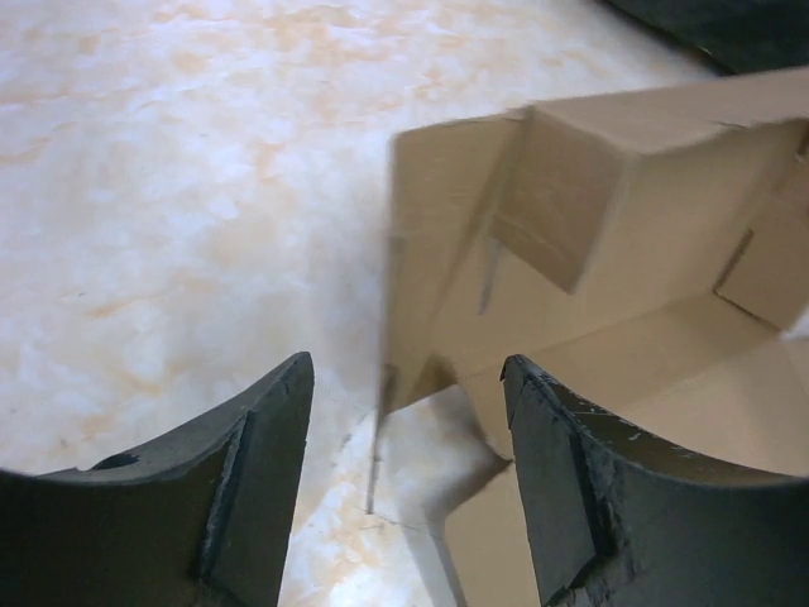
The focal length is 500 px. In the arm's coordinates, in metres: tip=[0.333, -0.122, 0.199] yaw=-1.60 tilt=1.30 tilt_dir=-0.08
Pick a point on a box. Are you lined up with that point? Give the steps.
Box: at (647, 218)
Where the gripper would land if lowered vertically: (367, 449)
Error right in the picture ≈ 0.150 m
Error up in the picture ≈ 0.120 m
Picture right, in the arm's axes = (cos(yaw), sin(yaw)) = (cos(-1.60), sin(-1.60)) = (-0.029, -1.000)
Picture up, in the arm's axes = (-sin(yaw), cos(yaw)) = (1.000, -0.029)
Move = error right × picture right + error up × picture up = 0.150 × (-0.029, -1.000) + 0.120 × (1.000, -0.029) = (0.116, -0.153) m
New position = tip + move = (0.333, -0.122) + (0.116, -0.153) = (0.449, -0.275) m
Length of the move = √(0.116² + (-0.153)²) = 0.192 m
Lined up (within 0.02 m)? 0.192 ≥ 0.02, so no
